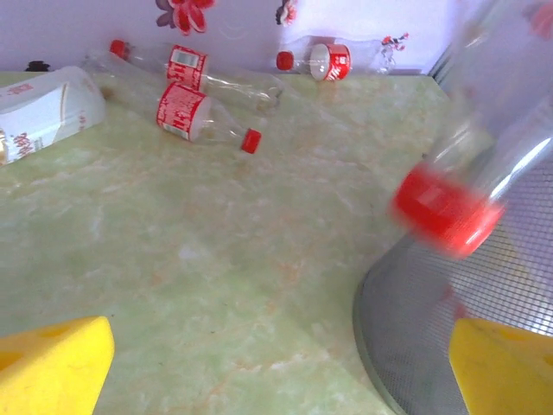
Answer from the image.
Q: In this image, is the small bottle at pixel (333, 60) over 10 inches away from the camera? True or false?
A: true
Q: depth of the red-labelled bottle at pixel (202, 121) relative to pixel (145, 335), how much more
Give it in inches.
A: 4.4 inches
Q: Work out how far the white bottle at pixel (42, 112) is from the camera's viewpoint. Give it in inches.
A: 13.8 inches
Q: For pixel (55, 258) and pixel (33, 38), which is farther from the camera?
A: pixel (33, 38)
